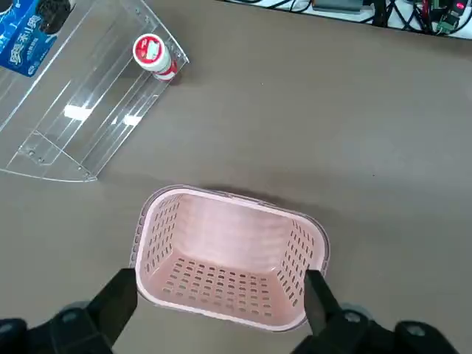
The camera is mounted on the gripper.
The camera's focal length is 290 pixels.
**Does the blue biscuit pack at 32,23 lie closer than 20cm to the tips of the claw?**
No

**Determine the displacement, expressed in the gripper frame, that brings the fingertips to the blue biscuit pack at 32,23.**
Left 24.0cm, then up 21.3cm, then forward 20.7cm

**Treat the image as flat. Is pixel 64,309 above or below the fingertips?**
Below

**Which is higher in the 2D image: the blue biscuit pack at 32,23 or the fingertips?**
The blue biscuit pack at 32,23

